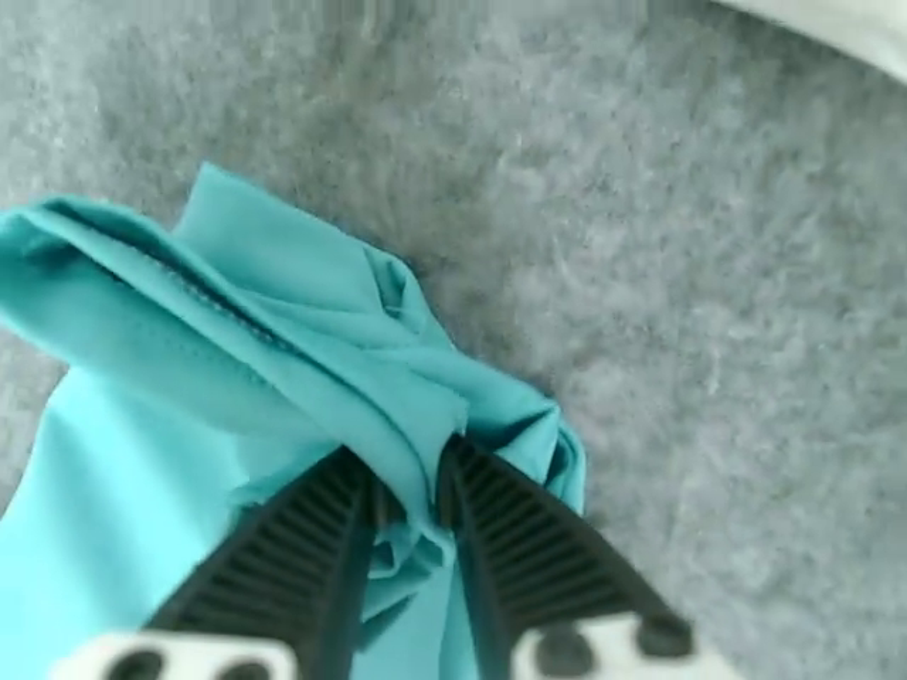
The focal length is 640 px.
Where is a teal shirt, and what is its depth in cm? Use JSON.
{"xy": [250, 340], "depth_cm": 11.4}
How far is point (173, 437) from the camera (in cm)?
12.5
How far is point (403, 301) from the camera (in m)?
0.12
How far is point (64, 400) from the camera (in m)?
0.13
